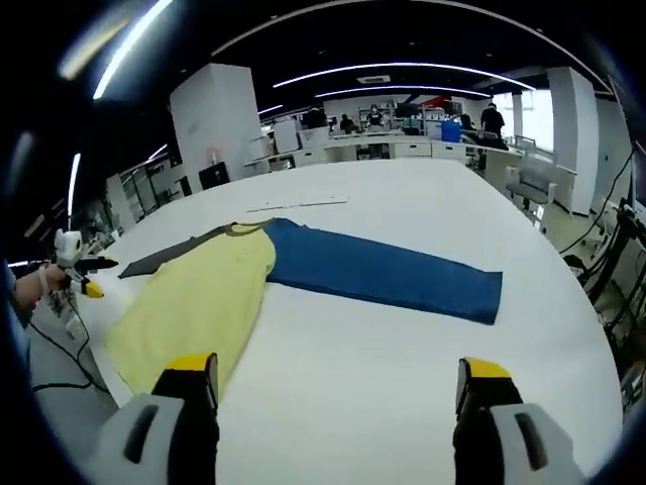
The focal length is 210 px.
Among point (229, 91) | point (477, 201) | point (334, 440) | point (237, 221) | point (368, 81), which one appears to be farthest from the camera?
point (368, 81)

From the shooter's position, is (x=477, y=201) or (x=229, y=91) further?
(x=229, y=91)

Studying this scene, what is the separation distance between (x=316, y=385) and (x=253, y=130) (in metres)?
3.516

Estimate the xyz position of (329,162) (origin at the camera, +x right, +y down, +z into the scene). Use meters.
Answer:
(-0.052, -1.127, 2.280)

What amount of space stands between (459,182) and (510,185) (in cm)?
180.5

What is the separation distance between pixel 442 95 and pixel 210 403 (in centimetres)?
743.5

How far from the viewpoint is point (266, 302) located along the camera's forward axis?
0.833ft

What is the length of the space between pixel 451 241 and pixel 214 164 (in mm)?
2957

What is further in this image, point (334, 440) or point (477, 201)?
point (477, 201)

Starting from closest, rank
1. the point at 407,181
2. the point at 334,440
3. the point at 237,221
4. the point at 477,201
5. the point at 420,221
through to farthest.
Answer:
the point at 334,440, the point at 420,221, the point at 477,201, the point at 237,221, the point at 407,181

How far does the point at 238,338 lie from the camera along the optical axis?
204 millimetres

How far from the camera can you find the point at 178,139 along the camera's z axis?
86.48 inches

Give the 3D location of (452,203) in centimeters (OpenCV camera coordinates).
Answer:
(27.0, -12.8, 41.9)

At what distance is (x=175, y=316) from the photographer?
243mm

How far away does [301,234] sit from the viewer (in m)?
0.384

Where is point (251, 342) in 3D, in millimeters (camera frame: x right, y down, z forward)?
(-88, 88, 204)

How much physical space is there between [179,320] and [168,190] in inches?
240.74

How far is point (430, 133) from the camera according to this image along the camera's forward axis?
2213mm

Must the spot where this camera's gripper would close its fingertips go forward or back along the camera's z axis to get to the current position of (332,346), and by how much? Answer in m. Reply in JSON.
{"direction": "forward", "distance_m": 0.063}

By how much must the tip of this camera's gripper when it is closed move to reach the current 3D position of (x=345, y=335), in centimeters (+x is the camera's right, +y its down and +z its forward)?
(0.0, 1.9, 7.1)

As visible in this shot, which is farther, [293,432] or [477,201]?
[477,201]

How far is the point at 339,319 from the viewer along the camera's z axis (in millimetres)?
216

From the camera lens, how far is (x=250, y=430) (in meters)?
0.123

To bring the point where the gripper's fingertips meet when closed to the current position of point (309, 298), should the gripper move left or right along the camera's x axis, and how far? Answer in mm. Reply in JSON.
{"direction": "left", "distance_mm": 41}

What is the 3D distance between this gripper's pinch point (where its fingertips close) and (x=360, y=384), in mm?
55

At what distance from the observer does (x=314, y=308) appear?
0.235m

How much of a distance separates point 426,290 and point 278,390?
18.7 centimetres
